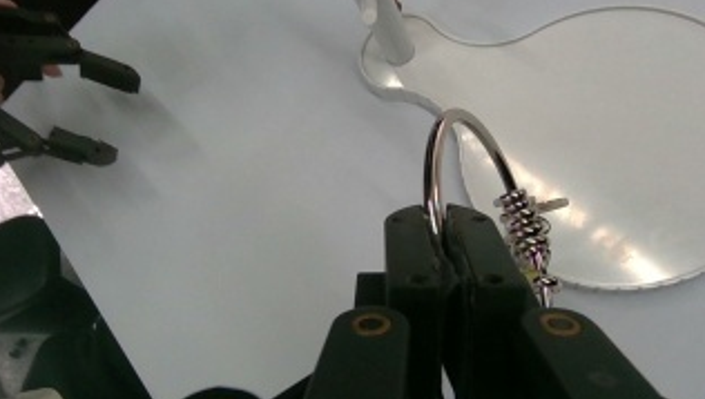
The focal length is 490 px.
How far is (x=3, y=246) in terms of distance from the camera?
0.513m

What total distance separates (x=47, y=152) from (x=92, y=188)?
9.1 centimetres

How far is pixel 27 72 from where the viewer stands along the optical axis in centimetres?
35.6

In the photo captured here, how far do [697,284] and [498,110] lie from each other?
5.70 inches

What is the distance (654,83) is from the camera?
0.861 ft

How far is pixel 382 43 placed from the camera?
309 mm

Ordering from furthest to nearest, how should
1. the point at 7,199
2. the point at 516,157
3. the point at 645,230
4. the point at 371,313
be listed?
the point at 7,199 → the point at 516,157 → the point at 645,230 → the point at 371,313

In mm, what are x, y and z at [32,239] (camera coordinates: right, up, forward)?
(-314, -40, 503)

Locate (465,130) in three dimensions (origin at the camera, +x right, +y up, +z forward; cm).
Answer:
(7.0, 4.3, 29.7)

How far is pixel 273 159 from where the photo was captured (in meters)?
0.357

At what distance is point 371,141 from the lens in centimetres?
33.1

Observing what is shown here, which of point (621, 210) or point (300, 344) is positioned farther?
point (300, 344)

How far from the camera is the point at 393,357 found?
0.210 feet

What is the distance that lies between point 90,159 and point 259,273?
133 mm

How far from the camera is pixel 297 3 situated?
0.387 m

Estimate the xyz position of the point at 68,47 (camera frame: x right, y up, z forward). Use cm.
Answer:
(-19.1, 10.2, 34.8)

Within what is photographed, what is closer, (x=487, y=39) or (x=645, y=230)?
(x=645, y=230)

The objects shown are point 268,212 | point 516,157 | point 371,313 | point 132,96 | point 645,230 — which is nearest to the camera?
point 371,313

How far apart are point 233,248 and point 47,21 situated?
0.196 metres

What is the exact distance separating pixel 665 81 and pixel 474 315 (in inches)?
10.08

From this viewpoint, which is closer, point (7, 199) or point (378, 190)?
point (378, 190)

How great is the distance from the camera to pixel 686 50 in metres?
0.262

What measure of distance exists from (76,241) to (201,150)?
0.130 metres
